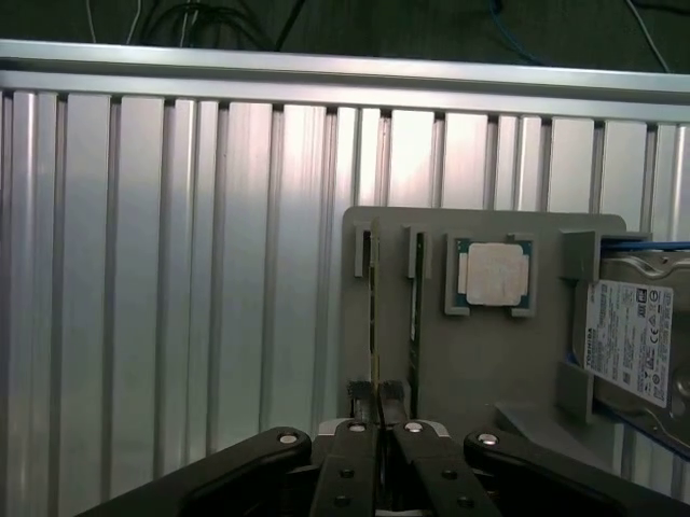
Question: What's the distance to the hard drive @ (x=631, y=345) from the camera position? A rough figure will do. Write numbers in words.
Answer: nine inches

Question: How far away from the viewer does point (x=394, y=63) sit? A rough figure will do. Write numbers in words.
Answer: twelve inches

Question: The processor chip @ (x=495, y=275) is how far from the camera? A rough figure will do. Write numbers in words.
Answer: twelve inches

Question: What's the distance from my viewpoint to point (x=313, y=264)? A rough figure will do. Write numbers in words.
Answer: twelve inches

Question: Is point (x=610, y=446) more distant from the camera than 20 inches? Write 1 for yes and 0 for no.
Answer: 0

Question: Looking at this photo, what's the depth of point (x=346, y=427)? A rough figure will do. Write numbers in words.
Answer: four inches

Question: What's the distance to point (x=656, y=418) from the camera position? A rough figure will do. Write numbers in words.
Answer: nine inches

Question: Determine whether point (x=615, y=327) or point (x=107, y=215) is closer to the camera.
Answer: point (x=615, y=327)

